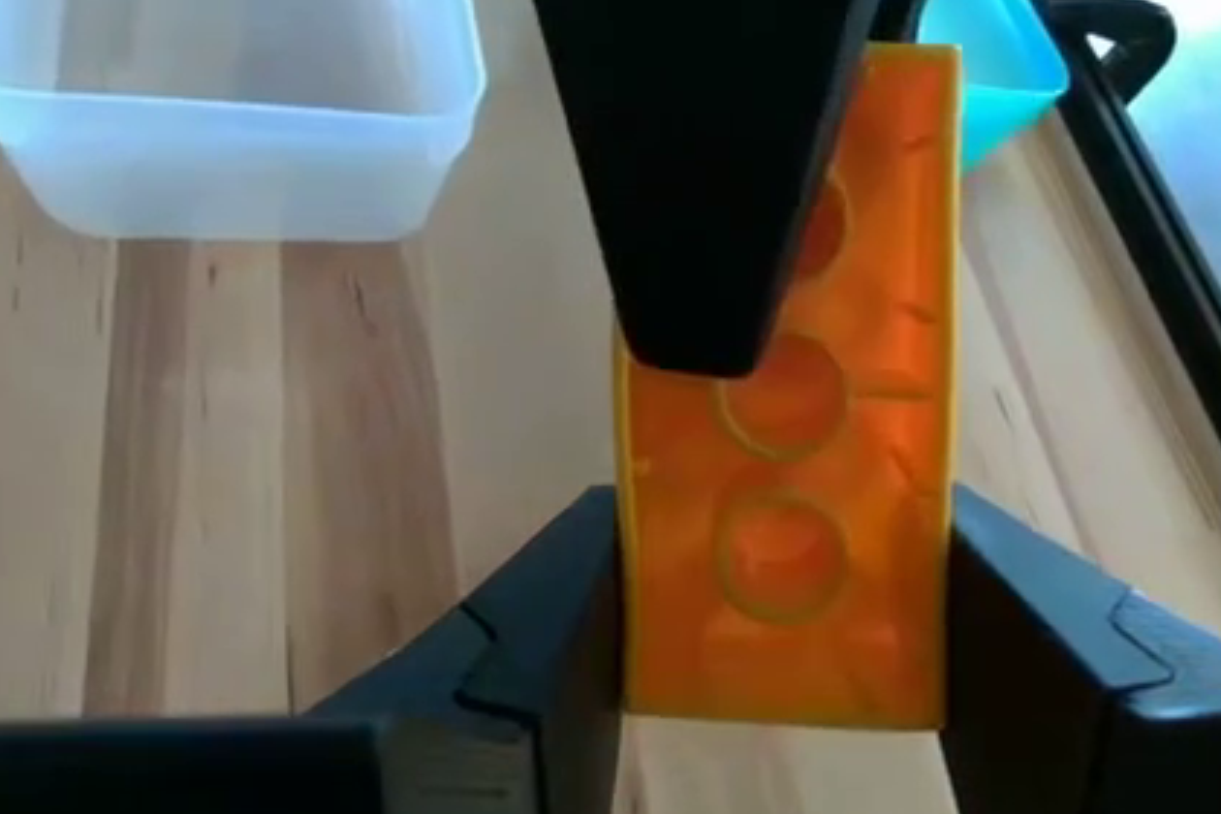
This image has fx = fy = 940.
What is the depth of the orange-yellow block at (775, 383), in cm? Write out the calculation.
Real span ≈ 3.1 cm
Endpoints: (616, 380), (950, 388)
Apparent span = √((950 − 616)² + (388 − 380)²) = 334 px
Distance = focal length × real span / apparent span = 940 × 3.1 / 334 = 8.7 cm
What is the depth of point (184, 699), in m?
0.224
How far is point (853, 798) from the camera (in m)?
0.267
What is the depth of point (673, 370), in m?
0.086
